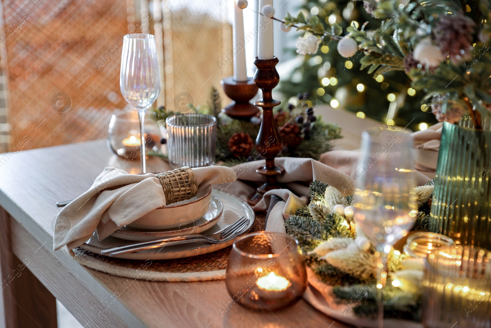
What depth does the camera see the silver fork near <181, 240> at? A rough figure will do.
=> 990 millimeters
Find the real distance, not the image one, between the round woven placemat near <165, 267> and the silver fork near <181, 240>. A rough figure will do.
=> 45 millimeters
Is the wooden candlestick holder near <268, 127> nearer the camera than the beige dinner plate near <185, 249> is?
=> no
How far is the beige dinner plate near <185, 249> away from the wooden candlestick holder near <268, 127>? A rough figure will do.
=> 281 millimeters
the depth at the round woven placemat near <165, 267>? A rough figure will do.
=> 976 millimeters
